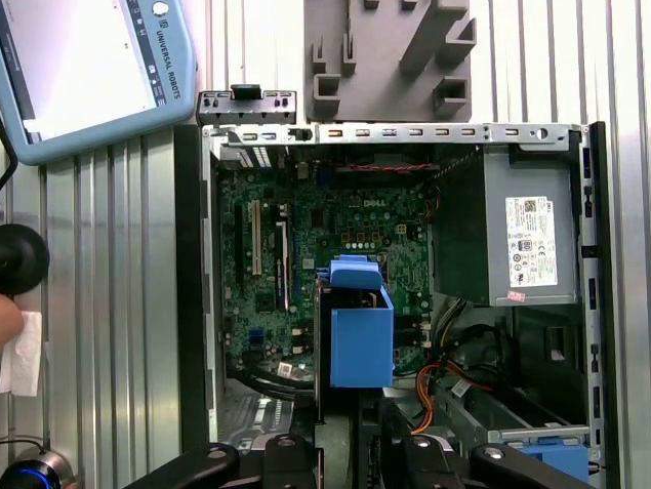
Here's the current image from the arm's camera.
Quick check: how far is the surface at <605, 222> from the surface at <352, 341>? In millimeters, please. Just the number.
315
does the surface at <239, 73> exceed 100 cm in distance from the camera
nope
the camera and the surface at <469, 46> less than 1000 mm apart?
yep
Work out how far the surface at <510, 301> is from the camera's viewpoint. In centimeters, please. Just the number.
34.5
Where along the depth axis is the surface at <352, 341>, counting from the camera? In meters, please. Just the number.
0.126
